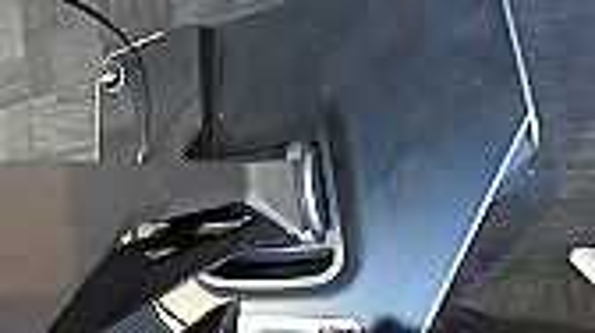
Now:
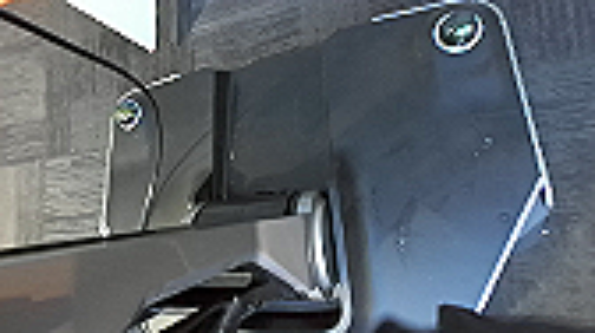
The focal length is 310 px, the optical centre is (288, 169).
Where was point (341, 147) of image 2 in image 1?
[330, 96]
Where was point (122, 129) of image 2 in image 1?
[107, 93]
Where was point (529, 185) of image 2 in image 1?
[515, 125]
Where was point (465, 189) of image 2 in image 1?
[454, 131]
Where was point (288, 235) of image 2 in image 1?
[278, 178]
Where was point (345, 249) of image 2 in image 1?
[335, 196]
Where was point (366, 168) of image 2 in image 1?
[355, 116]
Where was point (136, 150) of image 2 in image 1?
[123, 112]
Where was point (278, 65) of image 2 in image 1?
[264, 18]
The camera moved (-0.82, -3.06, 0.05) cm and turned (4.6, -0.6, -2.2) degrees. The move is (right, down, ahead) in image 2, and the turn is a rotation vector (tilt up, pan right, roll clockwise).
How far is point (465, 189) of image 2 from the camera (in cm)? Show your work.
Same point in image 1: (454, 131)
Lens distortion: small
Without the rotation = (454, 131) rotated by (-4.6, 0.6, 2.2) degrees = (458, 162)
Disparity in y = 162 - 189 = -27 px
Pixels from centre = 162 - 169 = -7 px
Depth = (focal length * move down - pixels from centre * move ahead) / disparity = (310 * (-3.06) - (-7) * 0.05) / (-27) = (-948.6 - (-0.35)) / (-27) = -948.25 / (-27) = 35.1 cm
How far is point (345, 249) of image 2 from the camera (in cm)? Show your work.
Same point in image 1: (335, 196)
Lens distortion: small
Without the rotation = (335, 196) rotated by (-4.6, 0.6, 2.2) degrees = (337, 223)
Disparity in y = 223 - 249 = -26 px
Pixels from centre = 223 - 169 = 54 px
Depth = (focal length * move down - pixels from centre * move ahead) / disparity = (310 * (-3.06) - 54 * 0.05) / (-26) = (-948.6 - 2.7) / (-26) = -951.3 / (-26) = 36.6 cm
